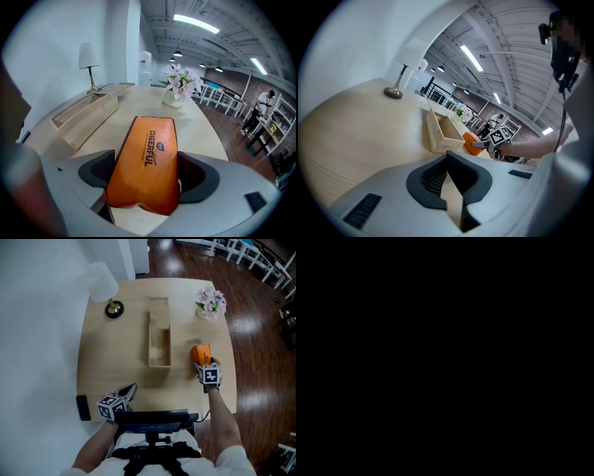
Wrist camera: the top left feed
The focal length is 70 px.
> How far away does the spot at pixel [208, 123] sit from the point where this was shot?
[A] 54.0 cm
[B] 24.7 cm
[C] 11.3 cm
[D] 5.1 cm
B
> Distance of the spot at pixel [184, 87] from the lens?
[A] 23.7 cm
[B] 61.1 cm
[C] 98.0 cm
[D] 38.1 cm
A
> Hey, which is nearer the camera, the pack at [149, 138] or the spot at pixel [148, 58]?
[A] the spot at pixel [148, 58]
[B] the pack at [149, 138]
B
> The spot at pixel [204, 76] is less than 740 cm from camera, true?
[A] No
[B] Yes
B
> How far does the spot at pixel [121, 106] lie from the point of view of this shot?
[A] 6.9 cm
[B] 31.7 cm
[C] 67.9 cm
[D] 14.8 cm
B
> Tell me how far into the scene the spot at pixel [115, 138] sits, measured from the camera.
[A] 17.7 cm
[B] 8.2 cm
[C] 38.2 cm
A
